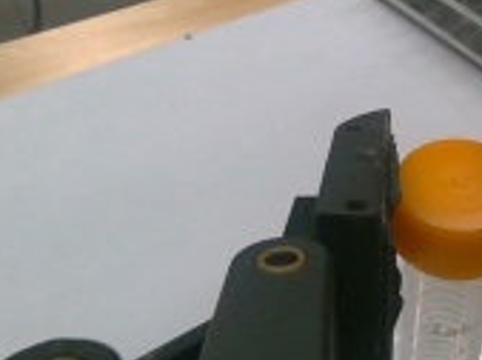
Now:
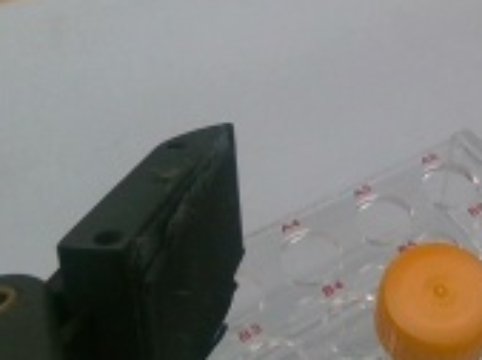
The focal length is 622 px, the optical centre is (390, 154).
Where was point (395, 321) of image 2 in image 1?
moved
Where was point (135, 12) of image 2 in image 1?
[69, 121]
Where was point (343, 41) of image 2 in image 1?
[264, 137]
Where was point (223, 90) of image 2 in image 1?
[157, 192]
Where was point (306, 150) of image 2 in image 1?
[236, 243]
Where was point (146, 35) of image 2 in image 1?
[81, 143]
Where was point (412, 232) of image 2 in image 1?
hidden
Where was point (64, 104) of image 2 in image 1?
[7, 217]
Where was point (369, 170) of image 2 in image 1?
hidden
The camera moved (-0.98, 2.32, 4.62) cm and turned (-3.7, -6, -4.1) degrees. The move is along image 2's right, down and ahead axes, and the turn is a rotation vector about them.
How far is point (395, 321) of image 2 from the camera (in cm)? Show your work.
Match in image 1: it moved, so can't triangulate
Depth by eye ≈ 10.1 cm
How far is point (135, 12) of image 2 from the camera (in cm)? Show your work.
Match in image 1: (69, 121)
Lens distortion: small
Without the rotation = (69, 121) rotated by (3.7, 6, 4.1) degrees = (150, 63)
Disparity in y = 63 - 12 = 51 px
Pixels from centre = 63 - 154 = -91 px
Depth = (focal length · move down - pixels from centre · move ahead) / disparity = (622 · 2.32 - (-91) · 4.62) / 51 = (1443.04 - (-420.42)) / 51 = 1863.46 / 51 = 36.5 cm
